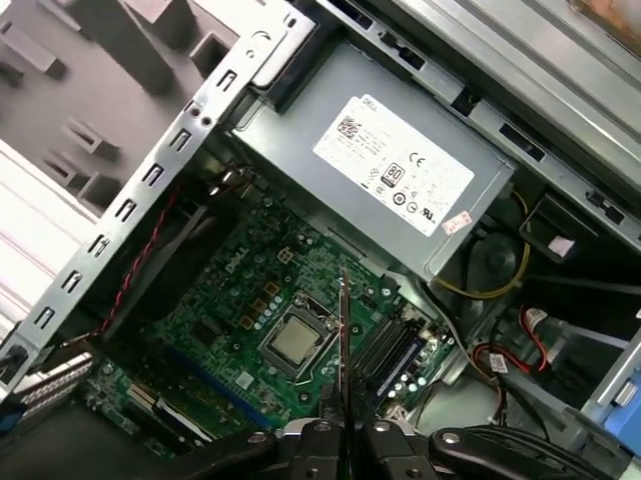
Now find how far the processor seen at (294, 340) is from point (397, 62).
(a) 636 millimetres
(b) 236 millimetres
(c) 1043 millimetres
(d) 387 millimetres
(b) 236 millimetres
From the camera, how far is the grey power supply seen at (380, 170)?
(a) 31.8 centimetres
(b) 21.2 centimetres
(b) 21.2 centimetres
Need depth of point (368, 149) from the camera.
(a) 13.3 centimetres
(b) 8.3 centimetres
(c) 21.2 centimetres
(c) 21.2 centimetres
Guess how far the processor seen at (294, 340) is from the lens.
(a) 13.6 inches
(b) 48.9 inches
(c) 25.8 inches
(a) 13.6 inches
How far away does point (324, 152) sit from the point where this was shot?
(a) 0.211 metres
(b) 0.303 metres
(a) 0.211 metres
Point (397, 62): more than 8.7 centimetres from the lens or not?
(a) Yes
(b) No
(a) Yes
